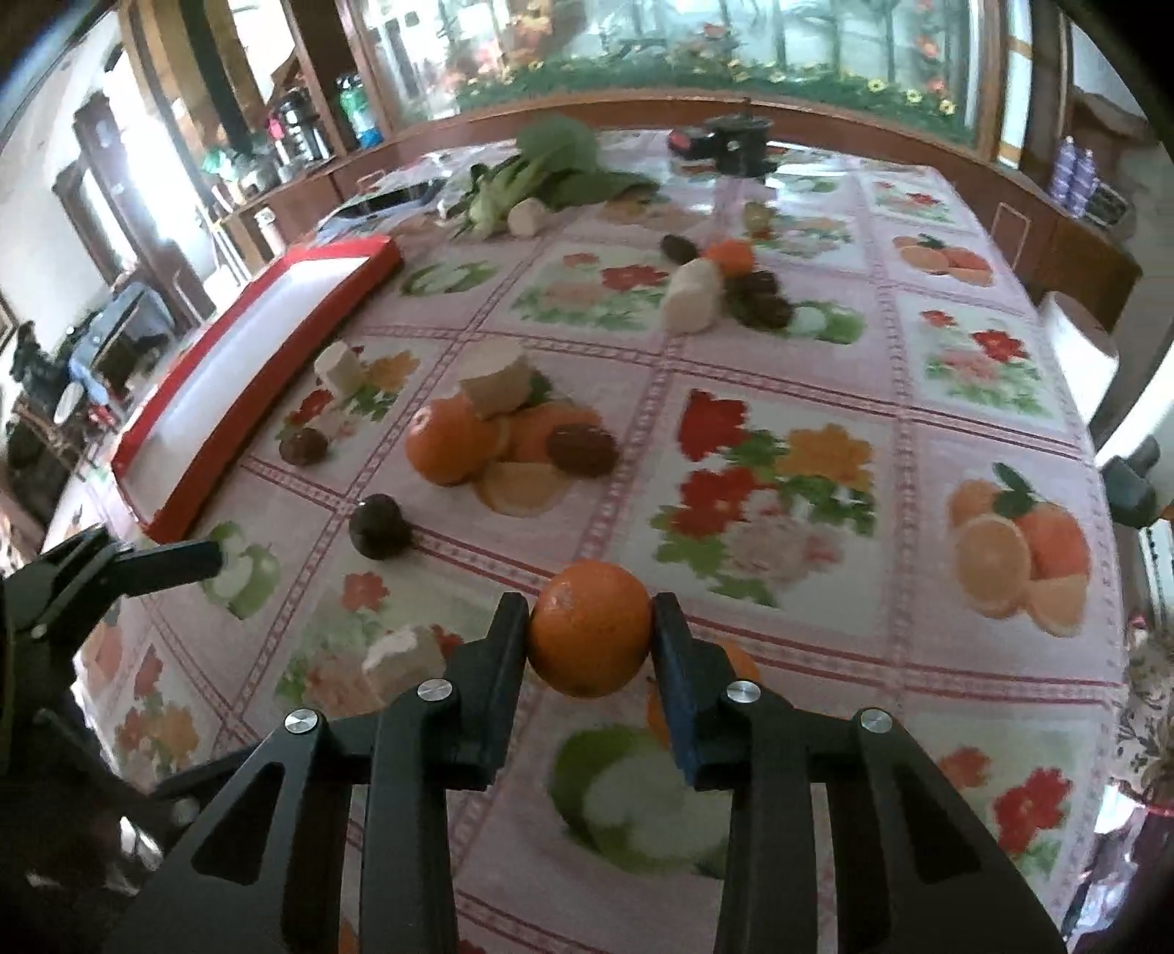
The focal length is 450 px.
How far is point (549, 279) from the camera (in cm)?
27.0
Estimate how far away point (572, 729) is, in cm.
13.2
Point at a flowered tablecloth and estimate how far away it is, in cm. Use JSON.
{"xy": [844, 412], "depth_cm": 17.9}
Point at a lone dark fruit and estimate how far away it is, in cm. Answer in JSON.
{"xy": [380, 525], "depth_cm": 16.5}
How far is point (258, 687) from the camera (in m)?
0.149
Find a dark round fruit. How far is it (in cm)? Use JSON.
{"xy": [584, 448], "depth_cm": 17.4}
